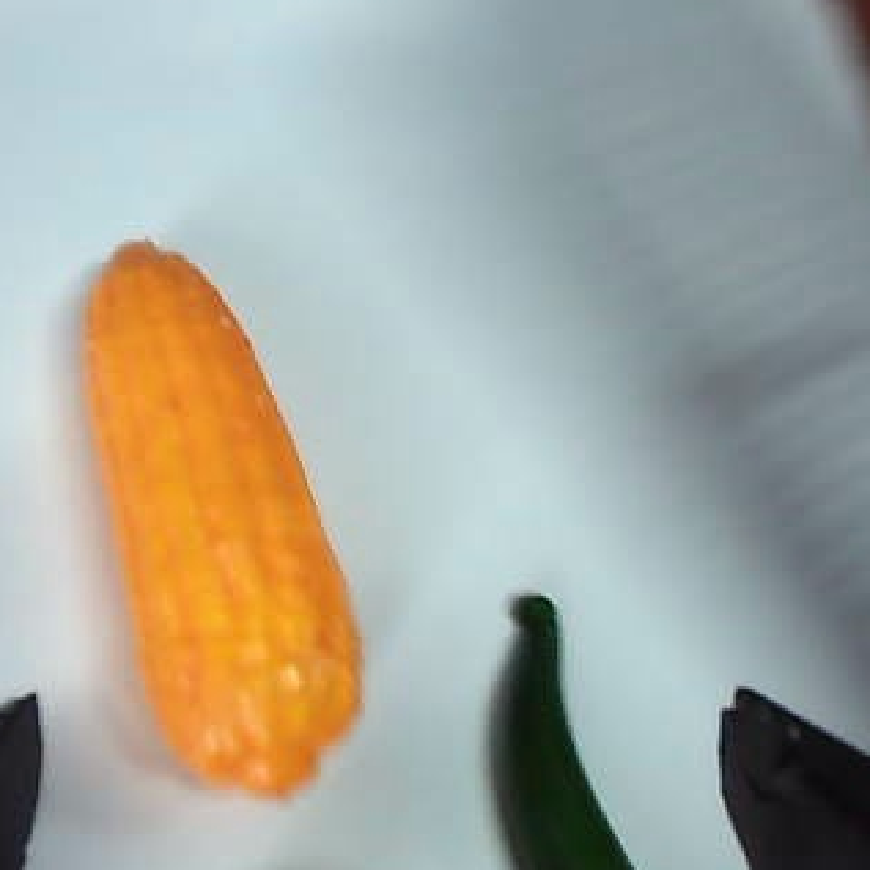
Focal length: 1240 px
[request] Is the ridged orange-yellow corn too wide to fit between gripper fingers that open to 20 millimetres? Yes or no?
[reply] Yes
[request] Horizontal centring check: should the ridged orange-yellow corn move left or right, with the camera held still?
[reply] Right
